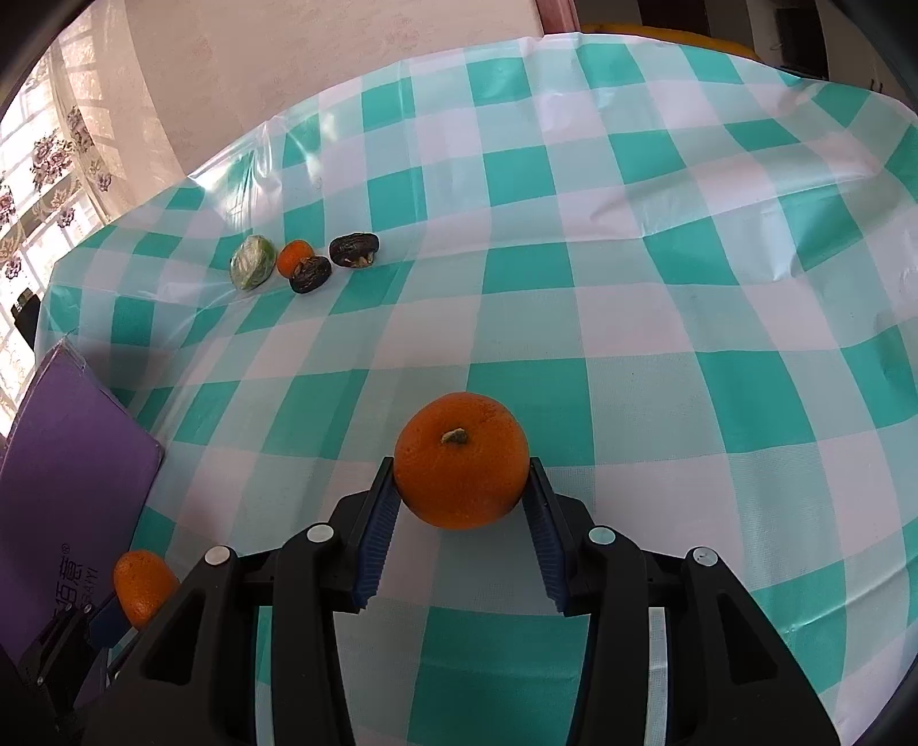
Q: If a loop walks image rows from top to bottom, which of the small orange fruit located at (460,470) or the plastic-wrapped green fruit located at (253,260) does it hit last?
A: The small orange fruit.
Q: If x runs from the photo's left edge rightward, is the plastic-wrapped green fruit located at (253,260)'s x minus the small orange fruit located at (460,470)'s x positive?
A: No.
Q: Is the claim 'the plastic-wrapped green fruit located at (253,260) is nearer the camera than the small orange fruit located at (460,470)' true?
A: No.
Q: After an up-down flip of the picture, where would the plastic-wrapped green fruit located at (253,260) sit relative to the small orange fruit located at (460,470): right or left?
A: Left.
Q: Of the small orange fruit located at (460,470) and the plastic-wrapped green fruit located at (253,260), is the small orange fruit located at (460,470) the one that isn't nearer the camera?
A: No.
